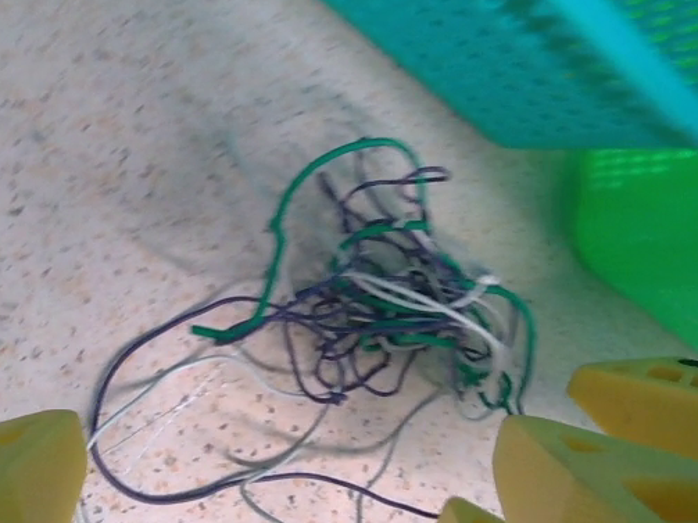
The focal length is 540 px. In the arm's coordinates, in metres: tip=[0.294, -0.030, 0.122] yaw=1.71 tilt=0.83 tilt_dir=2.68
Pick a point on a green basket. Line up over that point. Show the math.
Green basket: pixel (650, 214)
Where the gripper would land: (129, 391)
Offset right in the picture ≈ 0.227 m
Offset up in the picture ≈ 0.077 m
Picture right, in the arm's axes = (cos(yaw), sin(yaw)) = (cos(1.71), sin(1.71)) = (-0.139, 0.990)
Picture up, in the arm's axes = (-sin(yaw), cos(yaw)) = (-0.990, -0.139)
Move = offset right × picture right + offset up × picture up = 0.227 × (-0.139, 0.990) + 0.077 × (-0.990, -0.139) = (-0.108, 0.214) m
Goal = tip + move = (0.294, -0.030) + (-0.108, 0.214) = (0.186, 0.184) m
Length of the move = √((-0.108)² + 0.214²) = 0.240 m
Lined up before the move (within 0.02 m)? 0.240 ≥ 0.02, so no
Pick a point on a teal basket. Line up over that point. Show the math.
Teal basket: pixel (523, 17)
Where the gripper would land: (129, 391)
Offset right in the picture ≈ 0.099 m
Offset up in the picture ≈ 0.122 m
Picture right, in the arm's axes = (cos(yaw), sin(yaw)) = (cos(1.71), sin(1.71)) = (-0.139, 0.990)
Picture up, in the arm's axes = (-sin(yaw), cos(yaw)) = (-0.990, -0.139)
Move = offset right × picture right + offset up × picture up = 0.099 × (-0.139, 0.990) + 0.122 × (-0.990, -0.139) = (-0.135, 0.081) m
Goal = tip + move = (0.294, -0.030) + (-0.135, 0.081) = (0.159, 0.051) m
Length of the move = √((-0.135)² + 0.081²) = 0.157 m
Lined up before the move (within 0.02 m)? 0.157 ≥ 0.02, so no
